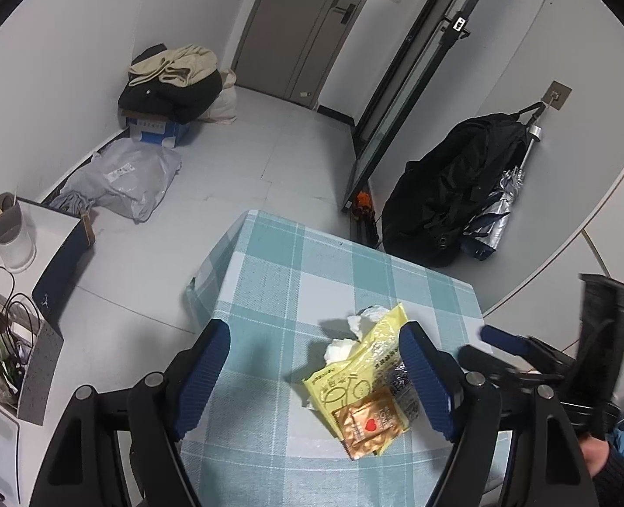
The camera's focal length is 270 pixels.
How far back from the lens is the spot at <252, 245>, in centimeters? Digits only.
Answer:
32.9
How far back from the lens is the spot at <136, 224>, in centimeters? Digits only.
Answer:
75.6
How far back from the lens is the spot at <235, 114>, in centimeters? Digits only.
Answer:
144.4
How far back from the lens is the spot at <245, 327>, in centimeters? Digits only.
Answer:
25.7
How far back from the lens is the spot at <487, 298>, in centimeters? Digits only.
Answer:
48.8
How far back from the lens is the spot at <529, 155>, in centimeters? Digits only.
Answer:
43.1
